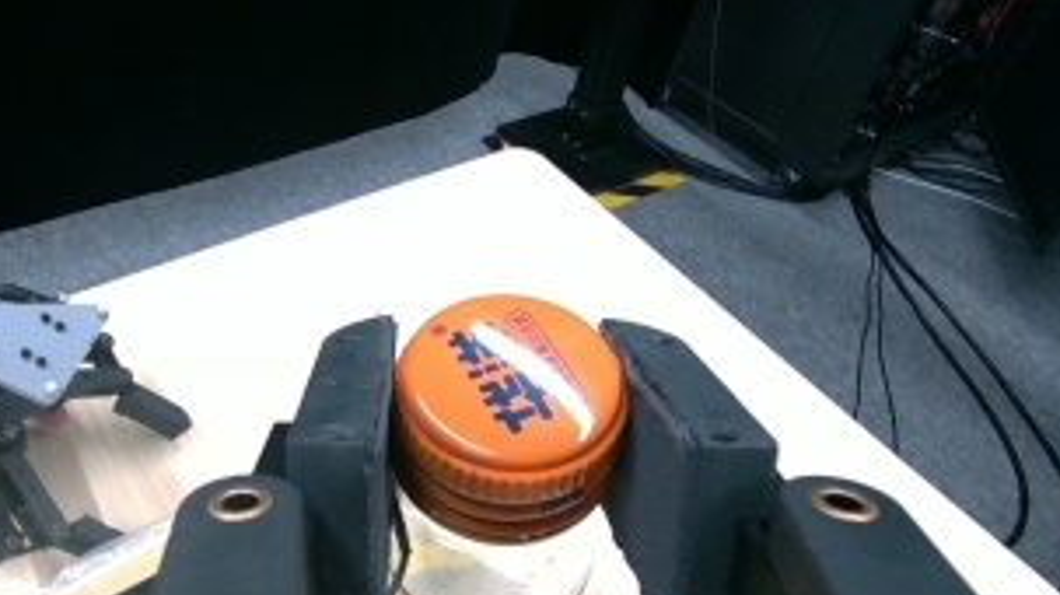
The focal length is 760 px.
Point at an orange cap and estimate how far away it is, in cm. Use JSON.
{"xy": [509, 386], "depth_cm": 8.8}
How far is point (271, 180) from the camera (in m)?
1.472
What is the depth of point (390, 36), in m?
1.370
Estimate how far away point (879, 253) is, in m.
1.594
